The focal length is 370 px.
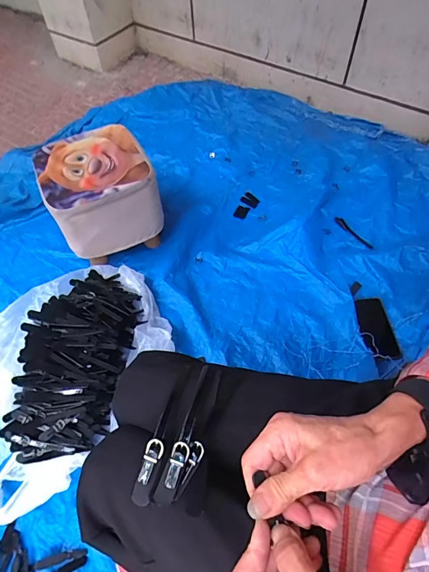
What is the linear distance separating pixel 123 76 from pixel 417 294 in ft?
4.82

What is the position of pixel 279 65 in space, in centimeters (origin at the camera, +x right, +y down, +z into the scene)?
(24.1, -82.6, 137.5)

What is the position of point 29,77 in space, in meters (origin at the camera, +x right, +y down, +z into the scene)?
(-0.834, -0.941, 1.661)

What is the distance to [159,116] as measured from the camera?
1341 millimetres

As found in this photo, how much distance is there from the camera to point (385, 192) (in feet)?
3.78

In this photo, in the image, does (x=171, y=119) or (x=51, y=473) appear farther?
(x=171, y=119)

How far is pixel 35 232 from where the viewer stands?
1.13 m

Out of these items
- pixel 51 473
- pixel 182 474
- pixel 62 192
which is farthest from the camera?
pixel 62 192

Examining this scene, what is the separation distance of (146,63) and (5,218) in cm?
99.1

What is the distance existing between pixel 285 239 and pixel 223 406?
2.328 feet

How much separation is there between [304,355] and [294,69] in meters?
1.09

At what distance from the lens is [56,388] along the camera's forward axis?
2.477ft

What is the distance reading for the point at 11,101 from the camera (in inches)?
61.98

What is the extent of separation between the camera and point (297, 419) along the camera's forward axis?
28.1 cm

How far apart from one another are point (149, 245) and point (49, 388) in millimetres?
467

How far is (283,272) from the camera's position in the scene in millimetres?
992

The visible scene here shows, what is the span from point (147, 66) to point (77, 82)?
316mm

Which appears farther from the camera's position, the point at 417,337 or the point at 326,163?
the point at 326,163

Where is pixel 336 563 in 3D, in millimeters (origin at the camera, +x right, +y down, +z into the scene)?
(107, 243, 322)

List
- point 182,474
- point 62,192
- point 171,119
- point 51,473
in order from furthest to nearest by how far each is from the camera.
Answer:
point 171,119, point 62,192, point 51,473, point 182,474

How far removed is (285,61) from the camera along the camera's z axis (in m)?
1.34

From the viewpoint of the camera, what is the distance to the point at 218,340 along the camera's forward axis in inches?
34.95

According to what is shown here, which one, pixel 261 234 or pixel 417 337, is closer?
pixel 417 337
